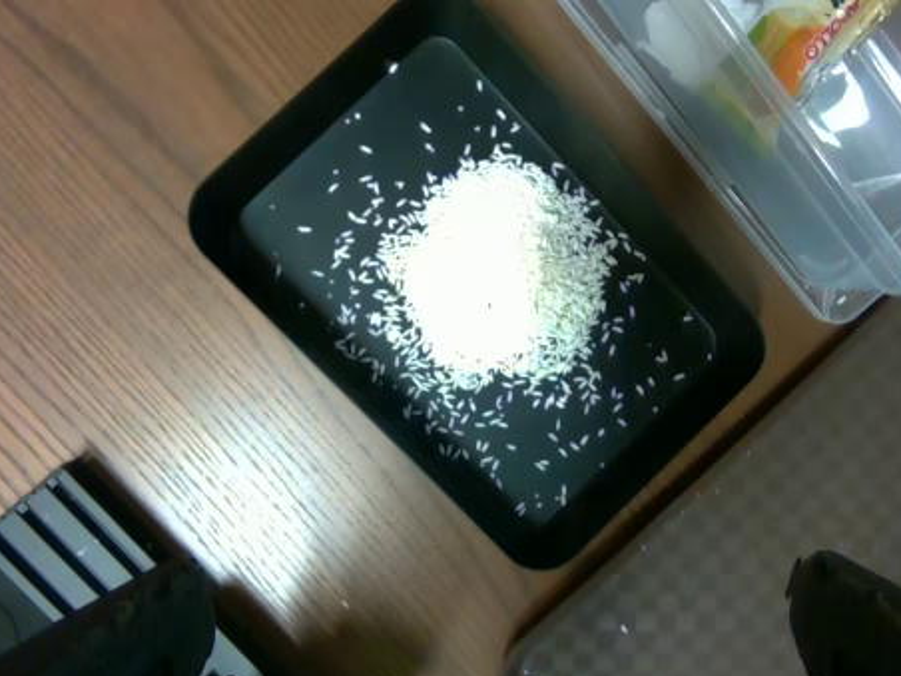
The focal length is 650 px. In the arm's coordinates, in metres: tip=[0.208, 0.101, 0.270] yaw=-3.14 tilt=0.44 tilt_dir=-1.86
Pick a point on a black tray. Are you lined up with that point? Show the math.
Black tray: pixel (433, 70)
Spot straight below the gripper: (431, 398)
Gap right in the picture ~ 0.000 m
Gap up in the picture ~ 0.185 m
Picture right, in the arm's axes = (cos(yaw), sin(yaw)) = (cos(-3.14), sin(-3.14)) = (-1.000, -0.002)
Picture up, in the arm's axes = (-sin(yaw), cos(yaw)) = (0.002, -1.000)
Move = gap right * picture right + gap up * picture up = 0.000 * (-1.000, -0.002) + 0.185 * (0.002, -1.000) = (0.000, -0.185) m
Goal = tip + move = (0.208, 0.101) + (0.000, -0.185) = (0.208, -0.084) m
Distance to move = sqrt(0.000**2 + (-0.185)**2) = 0.185 m
Lined up (within 0.02 m)? 0.185 >= 0.02, so no
